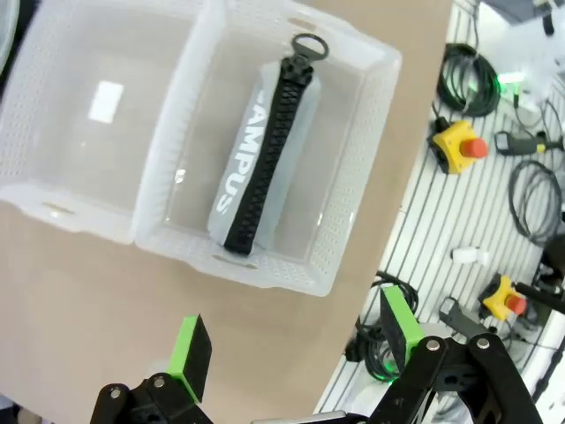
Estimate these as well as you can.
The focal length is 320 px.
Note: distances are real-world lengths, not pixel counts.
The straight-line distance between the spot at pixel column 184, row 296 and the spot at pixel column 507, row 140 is 66.3 cm.
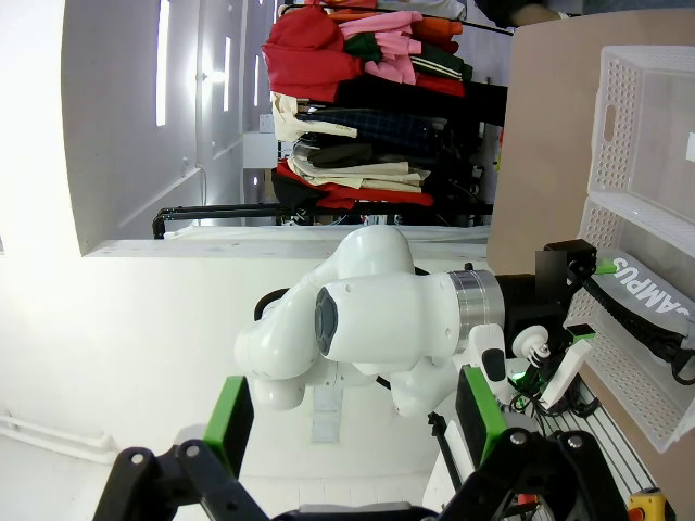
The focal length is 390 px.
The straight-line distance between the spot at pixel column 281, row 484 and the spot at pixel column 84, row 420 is 164.9 cm.
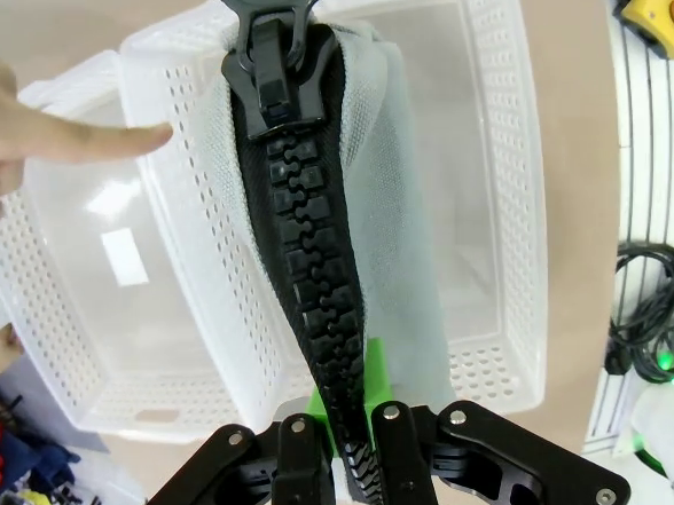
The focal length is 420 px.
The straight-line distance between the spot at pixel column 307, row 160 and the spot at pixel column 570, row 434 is 42.3 cm.
